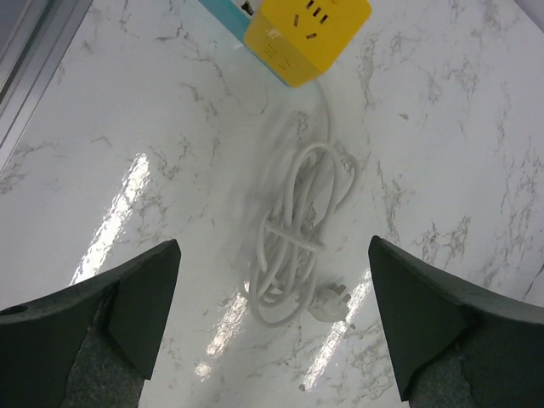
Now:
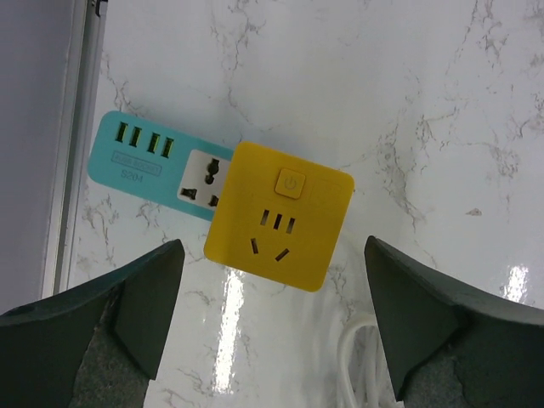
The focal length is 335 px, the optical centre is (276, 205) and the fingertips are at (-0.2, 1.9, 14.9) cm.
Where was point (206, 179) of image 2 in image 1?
out of view
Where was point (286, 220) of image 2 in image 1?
[322, 14]
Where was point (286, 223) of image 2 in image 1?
[321, 16]
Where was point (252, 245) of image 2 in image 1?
[294, 18]
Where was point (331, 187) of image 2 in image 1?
[355, 9]
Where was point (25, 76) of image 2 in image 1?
out of view
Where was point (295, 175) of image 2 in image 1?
out of view
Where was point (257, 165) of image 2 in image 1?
out of view
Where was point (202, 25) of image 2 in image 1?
out of view
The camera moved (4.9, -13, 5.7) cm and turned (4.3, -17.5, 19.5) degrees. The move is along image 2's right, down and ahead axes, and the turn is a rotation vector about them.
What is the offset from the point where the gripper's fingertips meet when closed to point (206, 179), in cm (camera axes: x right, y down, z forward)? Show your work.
Match in image 1: out of view, so can't triangulate
Estimated depth ≈ 21.0 cm
Right of the camera = (x - centre x) · depth / focal length = (206 - 276) · 21.0 / 335 = -4.4 cm
Down from the camera = (y - centre y) · depth / focal length = (179 - 205) · 21.0 / 335 = -1.6 cm
From the fingertips = (right, down, depth) - fingertips = (-4.4, -1.6, 21.0) - (-0.2, 1.9, 14.9) = (-4.2, -3.5, 6.1) cm
Would closing now pinch that exact spot? no
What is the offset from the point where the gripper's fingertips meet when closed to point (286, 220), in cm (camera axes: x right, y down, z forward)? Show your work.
Match in image 1: (322, 14)
Lens distortion: small
Without the rotation = (322, 14) rotated by (-4.3, 17.5, -19.5) degrees = (361, 14)
Disparity in y = 14 - 220 = -206 px
Pixels from centre = 14 - 205 = -191 px
Depth = (focal length · move down - pixels from centre · move ahead) / disparity = (335 · (-13) - (-191) · 5.7) / (-206) = (-4355 - (-1088.7)) / (-206) = -3266.3 / (-206) = 15.9 cm
Right of the camera = (x - centre x) · depth / focal length = (286 - 276) · 15.9 / 335 = 0.5 cm
Down from the camera = (y - centre y) · depth / focal length = (220 - 205) · 15.9 / 335 = 0.7 cm
From the fingertips = (right, down, depth) - fingertips = (0.5, 0.7, 15.9) - (-0.2, 1.9, 14.9) = (0.7, -1.2, 1.0) cm
Would closing now pinch that exact spot? no
